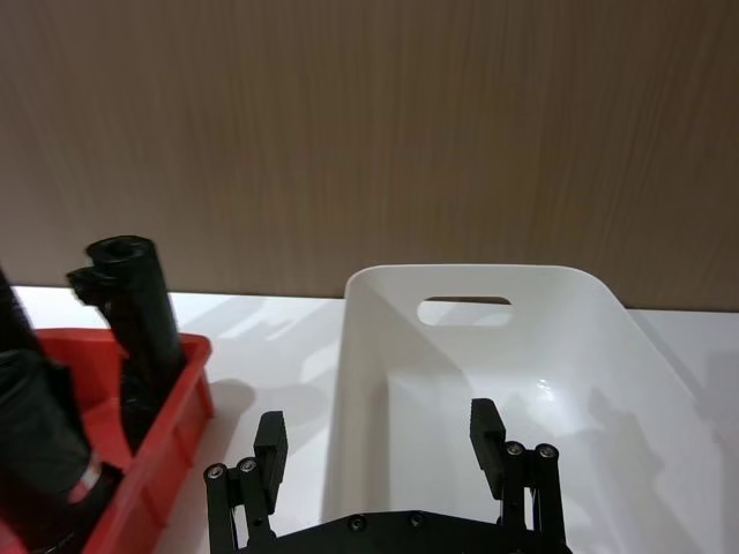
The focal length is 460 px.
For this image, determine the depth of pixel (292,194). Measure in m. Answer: The z-distance from the camera to pixel (292,194) is 0.465m.
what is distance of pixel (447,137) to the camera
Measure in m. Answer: The range from the camera to pixel (447,137) is 0.420m.
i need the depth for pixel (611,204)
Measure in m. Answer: Pixel (611,204) has a depth from the camera of 0.440m.
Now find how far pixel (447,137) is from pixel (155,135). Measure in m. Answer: Measured in 3D, the distance from pixel (155,135) to pixel (447,137) is 0.284m.
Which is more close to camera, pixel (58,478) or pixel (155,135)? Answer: Comparing pixel (58,478) and pixel (155,135), the smaller distance from the camera belongs to pixel (58,478).
